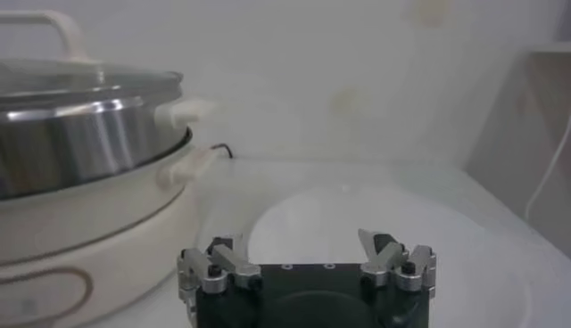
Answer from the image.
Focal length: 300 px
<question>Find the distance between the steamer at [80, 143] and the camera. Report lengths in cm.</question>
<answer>~24.6 cm</answer>
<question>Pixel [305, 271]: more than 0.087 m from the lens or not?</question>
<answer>yes</answer>
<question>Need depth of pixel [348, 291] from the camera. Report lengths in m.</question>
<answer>~0.143 m</answer>
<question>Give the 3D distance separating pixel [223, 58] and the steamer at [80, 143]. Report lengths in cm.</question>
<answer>~44.4 cm</answer>
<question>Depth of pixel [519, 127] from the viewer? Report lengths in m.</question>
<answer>~0.641 m</answer>
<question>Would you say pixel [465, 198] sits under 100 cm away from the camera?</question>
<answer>yes</answer>
